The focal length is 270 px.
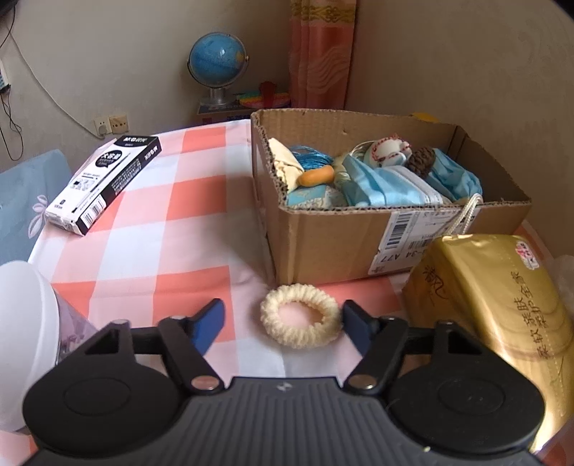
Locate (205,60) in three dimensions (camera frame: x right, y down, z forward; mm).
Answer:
(-267, -609, 722)

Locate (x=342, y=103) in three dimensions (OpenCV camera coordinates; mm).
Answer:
(179, -427, 737)

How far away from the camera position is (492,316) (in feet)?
0.312

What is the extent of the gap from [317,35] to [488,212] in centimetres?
66.6

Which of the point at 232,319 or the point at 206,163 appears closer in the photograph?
the point at 232,319

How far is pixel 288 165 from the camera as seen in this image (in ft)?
0.679

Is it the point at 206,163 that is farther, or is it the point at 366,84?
the point at 366,84

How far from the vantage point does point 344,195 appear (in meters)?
0.194

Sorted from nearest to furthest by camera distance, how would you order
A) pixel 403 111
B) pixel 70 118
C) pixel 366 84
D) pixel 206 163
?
pixel 206 163 → pixel 403 111 → pixel 366 84 → pixel 70 118

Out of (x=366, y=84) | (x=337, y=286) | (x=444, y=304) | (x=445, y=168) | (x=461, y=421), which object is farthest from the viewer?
(x=366, y=84)

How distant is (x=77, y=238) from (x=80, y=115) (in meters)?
1.147

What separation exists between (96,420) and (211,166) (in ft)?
0.868

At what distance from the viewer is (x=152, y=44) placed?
2.463ft

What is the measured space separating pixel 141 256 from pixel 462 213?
23.1 cm

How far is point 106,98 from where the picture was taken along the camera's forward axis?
0.852 metres

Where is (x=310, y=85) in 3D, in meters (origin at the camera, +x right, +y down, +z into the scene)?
(0.076, -0.442, 0.664)

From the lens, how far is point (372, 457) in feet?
0.118

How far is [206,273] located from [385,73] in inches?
23.94

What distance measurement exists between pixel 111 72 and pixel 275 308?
1.213m

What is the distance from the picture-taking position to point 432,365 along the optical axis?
0.202 feet

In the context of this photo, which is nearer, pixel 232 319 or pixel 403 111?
pixel 232 319

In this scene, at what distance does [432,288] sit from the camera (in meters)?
0.135

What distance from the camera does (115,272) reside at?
0.590 ft
